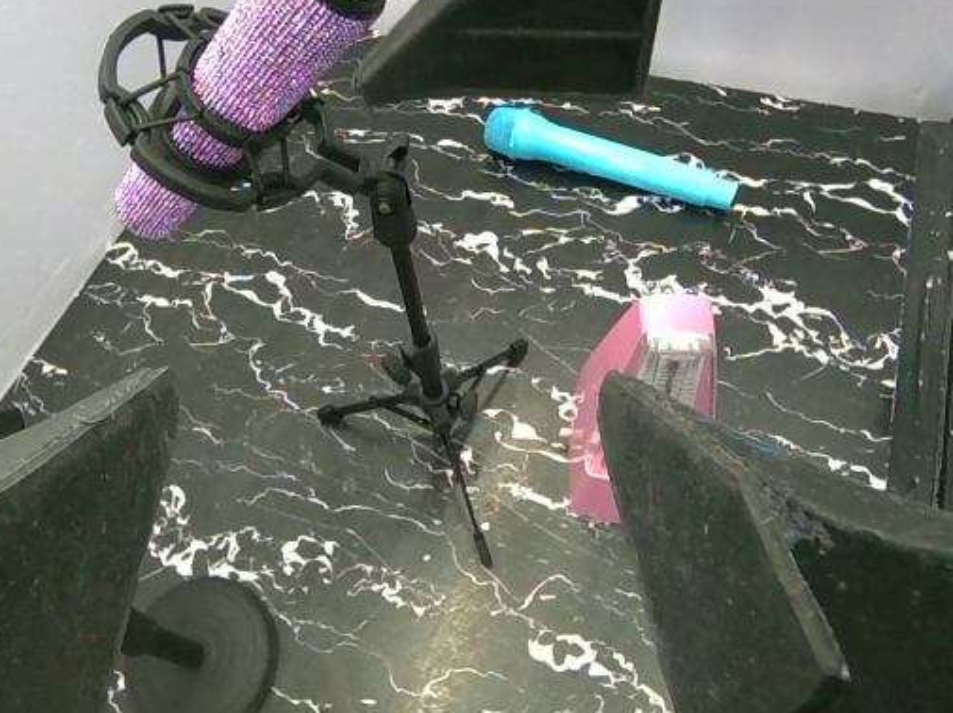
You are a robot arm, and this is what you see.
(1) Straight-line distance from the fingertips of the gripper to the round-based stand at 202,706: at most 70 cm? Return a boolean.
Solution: true
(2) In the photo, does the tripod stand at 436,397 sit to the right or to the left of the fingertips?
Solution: right
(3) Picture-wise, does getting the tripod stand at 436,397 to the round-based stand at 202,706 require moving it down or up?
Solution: down
